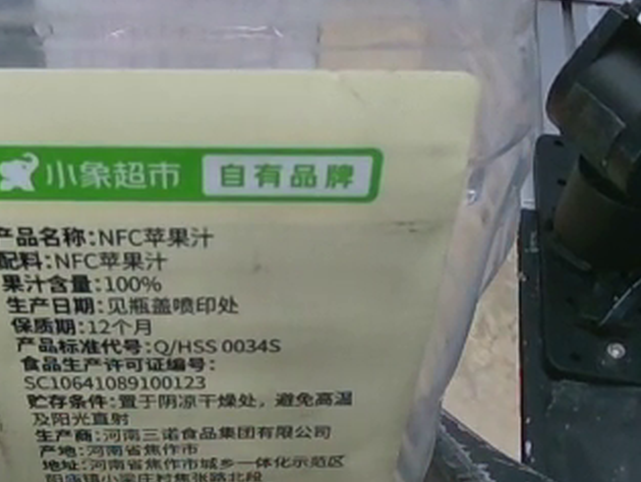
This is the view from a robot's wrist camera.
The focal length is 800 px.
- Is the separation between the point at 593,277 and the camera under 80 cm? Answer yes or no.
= yes
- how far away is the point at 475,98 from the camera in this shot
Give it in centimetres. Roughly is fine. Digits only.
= 7
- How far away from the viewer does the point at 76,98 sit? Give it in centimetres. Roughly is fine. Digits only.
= 6
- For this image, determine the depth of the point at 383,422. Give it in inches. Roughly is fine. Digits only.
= 4
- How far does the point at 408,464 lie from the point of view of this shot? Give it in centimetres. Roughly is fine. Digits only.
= 10
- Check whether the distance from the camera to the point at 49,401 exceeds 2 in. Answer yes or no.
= yes
